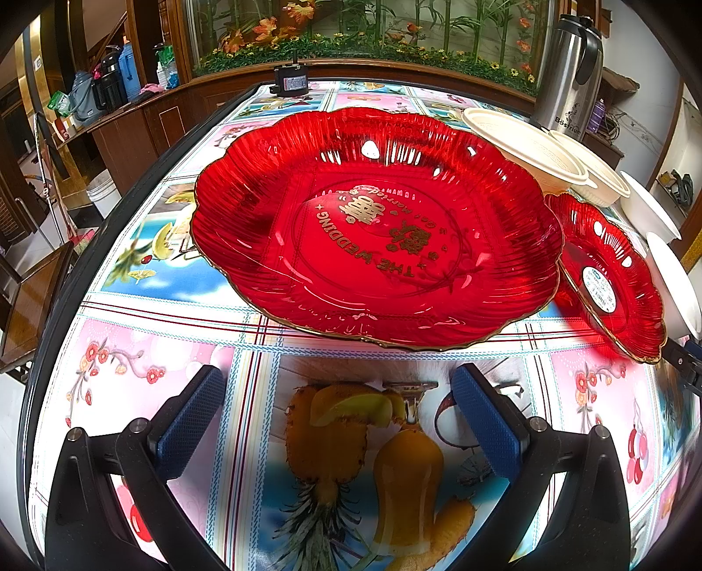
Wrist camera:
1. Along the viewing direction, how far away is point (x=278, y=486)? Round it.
0.08 metres.
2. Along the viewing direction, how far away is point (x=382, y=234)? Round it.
0.16 metres.
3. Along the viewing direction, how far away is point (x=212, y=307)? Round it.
0.13 metres.
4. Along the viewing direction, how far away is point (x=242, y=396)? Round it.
0.11 metres.
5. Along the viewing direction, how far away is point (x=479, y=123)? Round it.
0.23 metres.
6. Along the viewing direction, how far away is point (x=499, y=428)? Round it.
0.07 metres.
